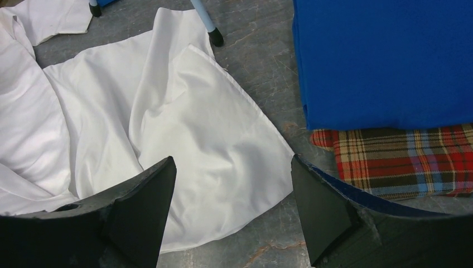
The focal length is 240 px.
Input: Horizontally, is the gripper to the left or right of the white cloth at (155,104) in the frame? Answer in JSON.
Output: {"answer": "right"}
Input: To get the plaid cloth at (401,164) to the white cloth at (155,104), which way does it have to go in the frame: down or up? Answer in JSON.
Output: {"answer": "up"}
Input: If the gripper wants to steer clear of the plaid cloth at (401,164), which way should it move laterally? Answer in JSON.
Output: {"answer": "left"}
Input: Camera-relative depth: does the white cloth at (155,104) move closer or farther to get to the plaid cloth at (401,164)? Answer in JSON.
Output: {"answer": "closer"}
